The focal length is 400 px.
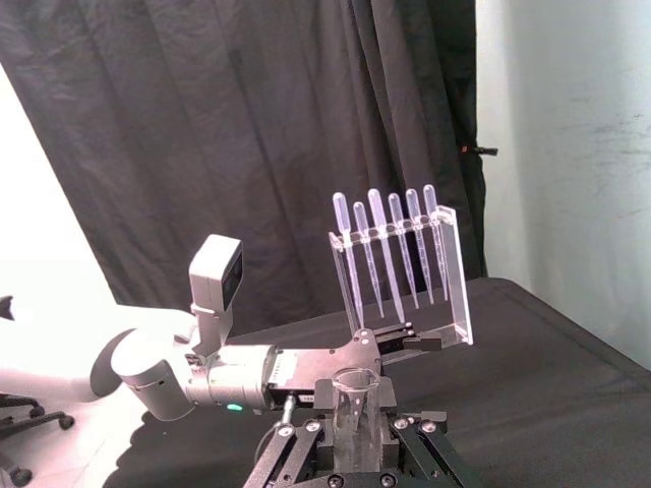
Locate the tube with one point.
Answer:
(354, 398)

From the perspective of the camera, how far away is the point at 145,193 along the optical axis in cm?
124.4

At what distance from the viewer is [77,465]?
1682 mm

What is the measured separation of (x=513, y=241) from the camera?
1.294m

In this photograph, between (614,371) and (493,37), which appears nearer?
(614,371)

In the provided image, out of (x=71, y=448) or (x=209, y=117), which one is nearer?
(x=209, y=117)

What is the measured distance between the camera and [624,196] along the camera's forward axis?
76.0 centimetres

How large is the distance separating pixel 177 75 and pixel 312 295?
750 millimetres

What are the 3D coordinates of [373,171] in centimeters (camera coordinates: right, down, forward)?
(10.7, -19.2, 97.4)

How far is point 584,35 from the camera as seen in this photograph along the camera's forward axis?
2.494 feet

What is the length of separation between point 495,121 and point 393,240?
0.532 m

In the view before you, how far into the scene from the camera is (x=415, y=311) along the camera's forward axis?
27.12 inches

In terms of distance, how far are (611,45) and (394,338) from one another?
2.329ft

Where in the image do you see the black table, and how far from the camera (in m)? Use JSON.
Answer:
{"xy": [540, 387], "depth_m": 0.436}

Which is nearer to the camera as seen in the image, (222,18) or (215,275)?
(215,275)

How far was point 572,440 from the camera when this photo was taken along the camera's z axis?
36.2 cm

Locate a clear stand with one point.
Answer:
(456, 290)

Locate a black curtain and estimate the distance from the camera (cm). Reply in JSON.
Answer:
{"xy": [203, 132], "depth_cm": 115.9}

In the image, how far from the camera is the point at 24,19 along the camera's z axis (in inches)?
45.30

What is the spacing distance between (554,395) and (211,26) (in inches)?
44.85

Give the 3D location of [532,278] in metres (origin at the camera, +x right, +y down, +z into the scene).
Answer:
(0.621, 0.085, 1.219)
